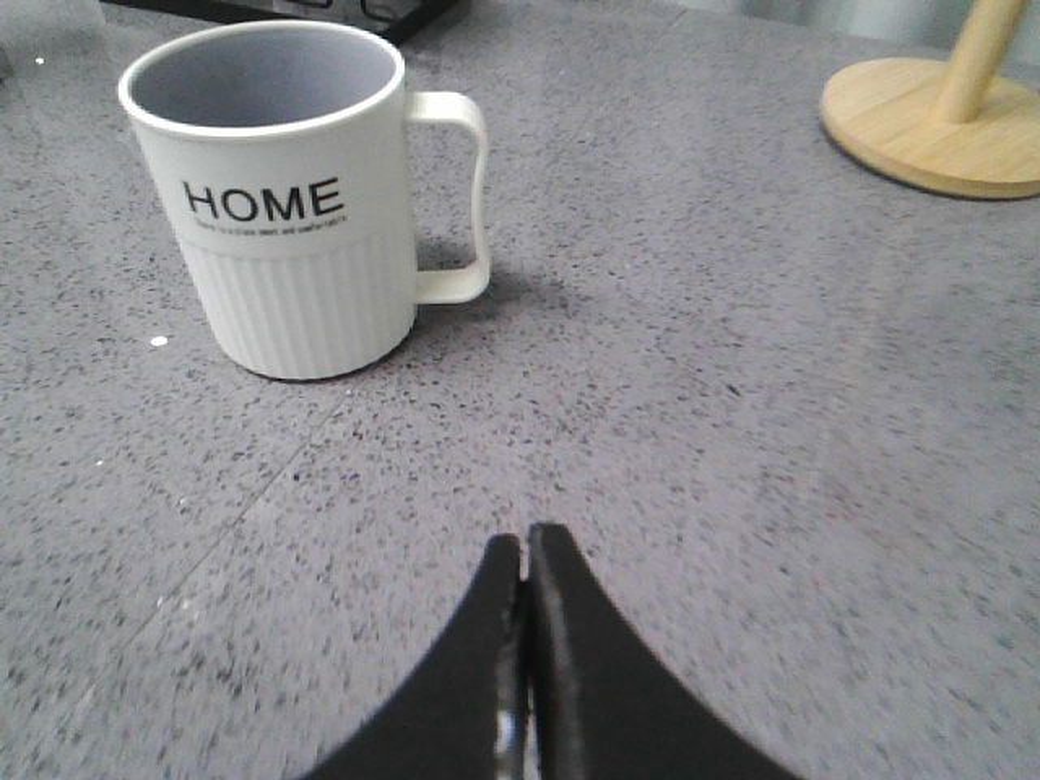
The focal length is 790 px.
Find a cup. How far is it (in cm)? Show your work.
Pixel: (218, 90)
Opposite edges: (177, 239), (482, 118)
Span in pixels = sqrt((482 - 177)^2 + (239 - 118)^2) = 328 px
Physical span ≈ 10.2 cm
Distance = focal length * physical span / span in pixels = 790 * 10.2 / 328 = 24.6 cm
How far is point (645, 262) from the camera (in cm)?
33.7
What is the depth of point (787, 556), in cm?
23.0
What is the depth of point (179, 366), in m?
0.29
